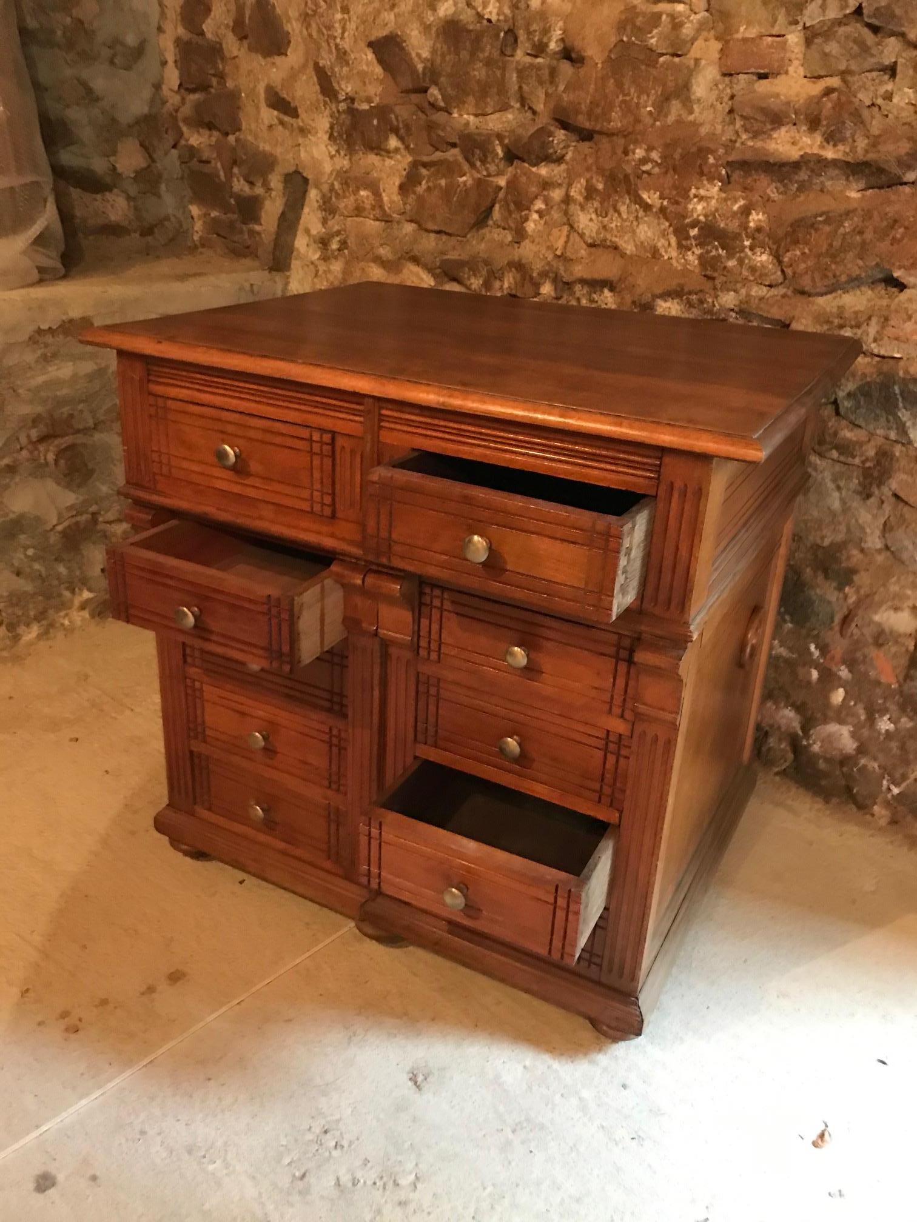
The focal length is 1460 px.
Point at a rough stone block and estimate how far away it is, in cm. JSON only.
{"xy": [446, 196], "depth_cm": 261.4}
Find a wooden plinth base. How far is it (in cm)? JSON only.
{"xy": [447, 934], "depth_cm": 216.7}
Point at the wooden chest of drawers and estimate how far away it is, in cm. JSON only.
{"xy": [465, 608], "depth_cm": 197.9}
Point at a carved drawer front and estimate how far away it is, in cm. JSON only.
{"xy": [510, 534], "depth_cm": 179.0}
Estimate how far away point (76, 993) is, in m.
2.12
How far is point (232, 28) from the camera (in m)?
2.86
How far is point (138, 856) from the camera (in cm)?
240.1
